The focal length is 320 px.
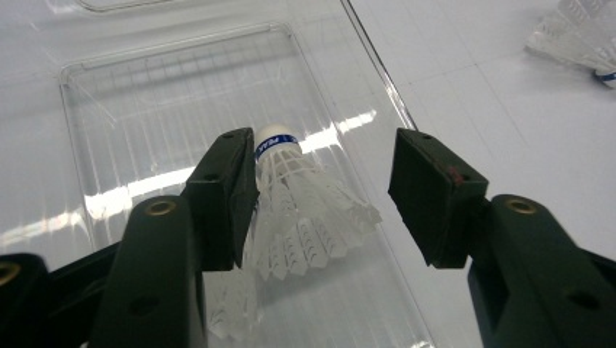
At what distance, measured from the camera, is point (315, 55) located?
8.90 inches

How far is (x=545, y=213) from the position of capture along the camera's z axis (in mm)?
72

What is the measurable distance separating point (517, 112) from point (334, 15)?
15.6cm

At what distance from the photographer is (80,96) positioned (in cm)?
19.3

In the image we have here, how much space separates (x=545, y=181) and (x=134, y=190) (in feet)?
0.87

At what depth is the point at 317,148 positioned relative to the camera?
0.663 ft

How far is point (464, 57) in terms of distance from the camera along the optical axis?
0.24m

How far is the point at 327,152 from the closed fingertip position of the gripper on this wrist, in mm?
95

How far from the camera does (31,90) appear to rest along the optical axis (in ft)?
0.62

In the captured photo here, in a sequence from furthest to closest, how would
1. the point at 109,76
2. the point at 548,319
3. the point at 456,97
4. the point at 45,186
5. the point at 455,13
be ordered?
1. the point at 455,13
2. the point at 456,97
3. the point at 109,76
4. the point at 45,186
5. the point at 548,319

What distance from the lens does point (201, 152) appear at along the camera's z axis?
0.626ft

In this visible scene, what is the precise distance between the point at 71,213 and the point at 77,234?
0.01 metres

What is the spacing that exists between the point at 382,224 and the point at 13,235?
0.20m

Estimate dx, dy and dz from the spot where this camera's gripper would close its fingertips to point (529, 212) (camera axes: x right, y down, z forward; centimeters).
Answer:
(4.7, 1.4, -3.4)

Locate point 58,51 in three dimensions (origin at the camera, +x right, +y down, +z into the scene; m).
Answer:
(-0.160, -0.079, 0.200)

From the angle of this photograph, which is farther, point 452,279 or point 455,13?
point 455,13

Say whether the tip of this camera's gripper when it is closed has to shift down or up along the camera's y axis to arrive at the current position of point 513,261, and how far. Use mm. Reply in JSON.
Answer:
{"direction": "down", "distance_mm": 22}

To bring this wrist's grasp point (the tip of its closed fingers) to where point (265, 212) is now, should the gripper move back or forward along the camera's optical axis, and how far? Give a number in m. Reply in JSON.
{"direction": "forward", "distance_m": 0.058}

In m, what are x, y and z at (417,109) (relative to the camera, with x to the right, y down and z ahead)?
(0.077, -0.046, 0.223)

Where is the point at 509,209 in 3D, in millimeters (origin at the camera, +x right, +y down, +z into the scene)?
(47, 8, 74)

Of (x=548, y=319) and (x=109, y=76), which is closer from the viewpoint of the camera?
(x=548, y=319)

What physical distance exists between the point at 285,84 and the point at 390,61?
8.2cm

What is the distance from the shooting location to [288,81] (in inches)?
8.48

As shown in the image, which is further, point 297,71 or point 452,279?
point 297,71

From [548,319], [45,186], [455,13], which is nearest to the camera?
[548,319]

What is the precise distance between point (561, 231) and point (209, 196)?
0.262ft

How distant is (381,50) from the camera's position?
0.774 feet
